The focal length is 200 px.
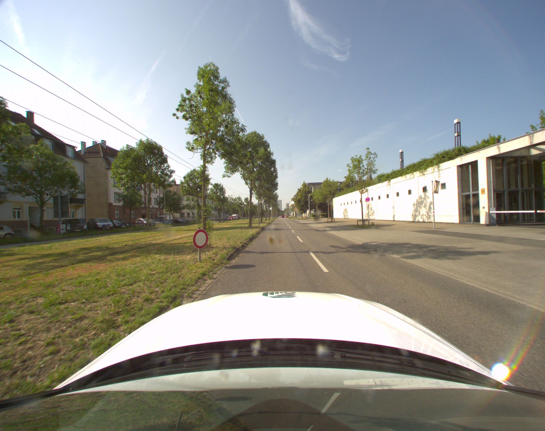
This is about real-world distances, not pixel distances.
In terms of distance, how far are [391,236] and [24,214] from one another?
4429cm

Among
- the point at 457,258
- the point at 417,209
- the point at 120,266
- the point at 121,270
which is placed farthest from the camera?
the point at 417,209

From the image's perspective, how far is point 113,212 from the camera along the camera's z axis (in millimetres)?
42744

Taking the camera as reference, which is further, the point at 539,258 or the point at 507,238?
the point at 507,238

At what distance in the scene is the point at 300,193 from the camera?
64433mm

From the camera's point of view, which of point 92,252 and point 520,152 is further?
point 520,152

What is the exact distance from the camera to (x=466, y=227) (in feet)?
46.8

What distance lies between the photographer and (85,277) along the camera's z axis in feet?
15.2

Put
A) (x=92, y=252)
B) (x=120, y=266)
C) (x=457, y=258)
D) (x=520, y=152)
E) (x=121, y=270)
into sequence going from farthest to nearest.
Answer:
(x=520, y=152) > (x=92, y=252) > (x=457, y=258) > (x=120, y=266) > (x=121, y=270)

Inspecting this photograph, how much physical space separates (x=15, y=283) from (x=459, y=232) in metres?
18.1

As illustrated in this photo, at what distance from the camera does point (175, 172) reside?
23160mm

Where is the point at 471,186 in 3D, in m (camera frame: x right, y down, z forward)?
(15.60, -2.19, 16.26)

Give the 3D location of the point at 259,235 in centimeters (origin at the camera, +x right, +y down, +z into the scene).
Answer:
(-125, 155, 1510)

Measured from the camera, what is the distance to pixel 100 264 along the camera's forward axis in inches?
236

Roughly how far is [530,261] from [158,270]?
9973mm

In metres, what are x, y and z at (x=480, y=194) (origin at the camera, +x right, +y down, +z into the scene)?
(15.33, -1.44, 15.31)

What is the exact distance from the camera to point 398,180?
25661 millimetres

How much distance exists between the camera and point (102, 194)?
42.0 metres

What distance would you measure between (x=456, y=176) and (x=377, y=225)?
7536 millimetres

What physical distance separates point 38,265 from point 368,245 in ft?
40.0

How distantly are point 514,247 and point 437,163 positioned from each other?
48.7 ft

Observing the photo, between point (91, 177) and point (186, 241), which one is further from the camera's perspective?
point (91, 177)

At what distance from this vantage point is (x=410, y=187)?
77.1 ft
